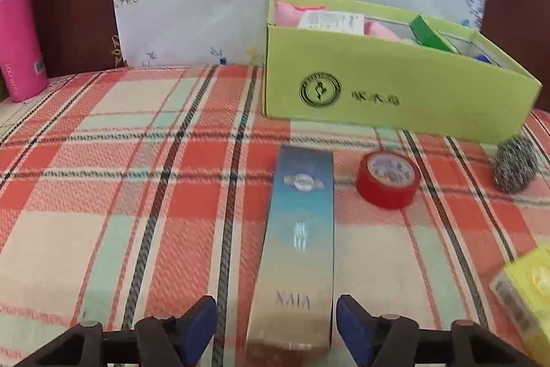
<question>Can the hand, opened 70 millimeters, get around the red tape roll? Return a boolean.</question>
<answer>true</answer>
<question>Using depth, how far is the steel scourer at pixel (515, 165) from the pink bottle at pixel (14, 33)? No need to be exact.</question>
<answer>About 581 millimeters apart.</answer>
<question>Depth check: which is nearer the camera, the open light-green box or the red tape roll?</question>
<answer>I'd say the red tape roll.</answer>
